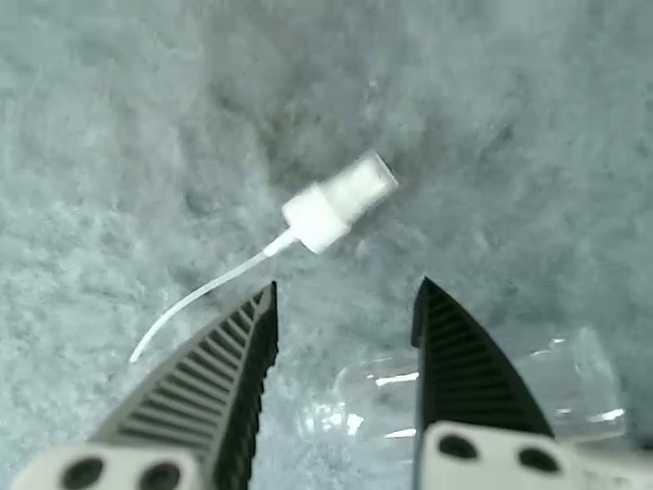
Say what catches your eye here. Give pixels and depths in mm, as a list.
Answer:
- bare bottle (576, 383): 177 mm

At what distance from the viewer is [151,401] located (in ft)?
0.292

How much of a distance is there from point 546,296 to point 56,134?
0.699 feet

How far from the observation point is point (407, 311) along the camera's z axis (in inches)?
7.31

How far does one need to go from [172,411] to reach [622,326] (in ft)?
0.529

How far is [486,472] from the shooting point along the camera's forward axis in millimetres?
69

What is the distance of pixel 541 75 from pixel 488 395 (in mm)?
121

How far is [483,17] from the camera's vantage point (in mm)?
160

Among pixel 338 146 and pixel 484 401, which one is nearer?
pixel 484 401

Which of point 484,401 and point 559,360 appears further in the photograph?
point 559,360

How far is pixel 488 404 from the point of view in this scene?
8.8 cm

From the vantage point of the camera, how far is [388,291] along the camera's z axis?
7.30 inches

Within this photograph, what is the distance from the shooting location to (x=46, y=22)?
0.194 m

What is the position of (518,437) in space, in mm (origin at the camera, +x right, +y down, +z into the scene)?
(31, 30, 75)

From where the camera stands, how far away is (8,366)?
0.754ft

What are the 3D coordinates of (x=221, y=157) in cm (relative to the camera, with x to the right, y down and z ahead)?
(-4.3, -3.8, 18.8)

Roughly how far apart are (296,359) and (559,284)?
0.358 ft
